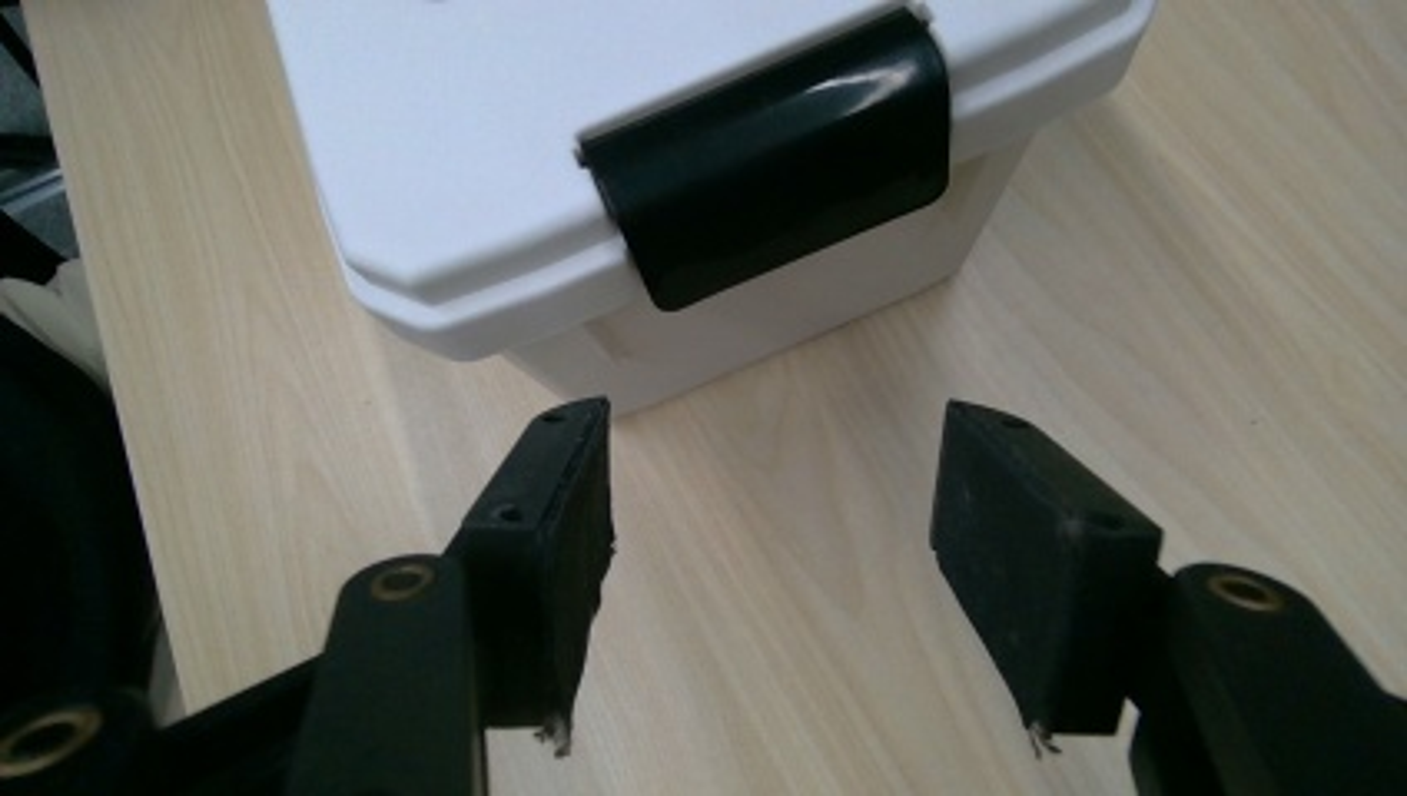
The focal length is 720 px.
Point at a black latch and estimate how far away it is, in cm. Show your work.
Pixel: (788, 157)
Opposite edges: (623, 228), (947, 92)
Span in the image = sqrt((947 - 623)^2 + (228 - 92)^2) = 351 px
Physical span: about 6.5 cm
Distance from the camera = focal length * physical span / span in the image = 720 * 6.5 / 351 = 13.3 cm
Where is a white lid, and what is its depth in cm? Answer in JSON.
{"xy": [452, 91], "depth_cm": 14.2}
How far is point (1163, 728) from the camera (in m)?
0.068
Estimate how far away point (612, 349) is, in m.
0.200
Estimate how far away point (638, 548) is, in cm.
26.1
